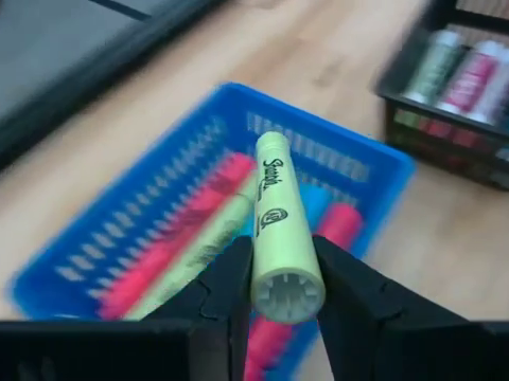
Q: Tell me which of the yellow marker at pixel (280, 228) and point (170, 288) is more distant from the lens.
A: point (170, 288)
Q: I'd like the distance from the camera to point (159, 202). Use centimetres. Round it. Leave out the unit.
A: 19
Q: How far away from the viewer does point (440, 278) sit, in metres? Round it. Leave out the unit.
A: 0.18
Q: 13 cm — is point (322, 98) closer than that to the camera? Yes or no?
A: No.
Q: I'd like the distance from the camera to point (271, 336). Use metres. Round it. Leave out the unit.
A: 0.16
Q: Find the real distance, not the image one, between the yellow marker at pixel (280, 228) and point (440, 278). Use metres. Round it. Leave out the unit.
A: 0.13
